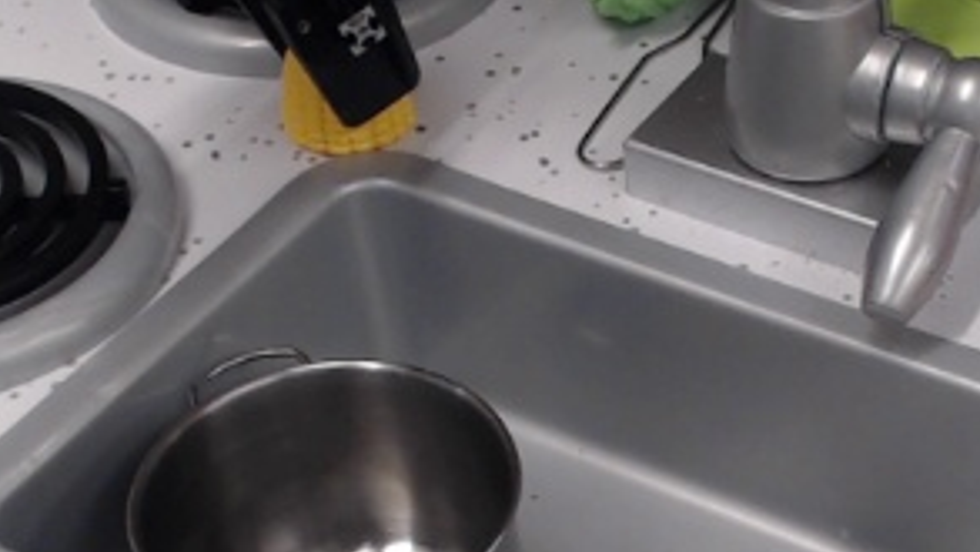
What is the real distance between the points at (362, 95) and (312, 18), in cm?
3.6
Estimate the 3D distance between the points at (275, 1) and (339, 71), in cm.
3.2
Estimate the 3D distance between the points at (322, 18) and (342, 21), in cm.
1.4
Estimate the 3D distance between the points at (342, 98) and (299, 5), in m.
0.034
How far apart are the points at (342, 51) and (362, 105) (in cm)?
1.8
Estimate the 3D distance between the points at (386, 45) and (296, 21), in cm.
3.5
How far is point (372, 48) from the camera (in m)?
0.555
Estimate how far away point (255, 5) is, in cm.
58.6
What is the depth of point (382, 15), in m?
0.541
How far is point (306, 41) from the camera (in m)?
0.532
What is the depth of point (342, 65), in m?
0.553
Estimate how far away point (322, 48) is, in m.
0.536
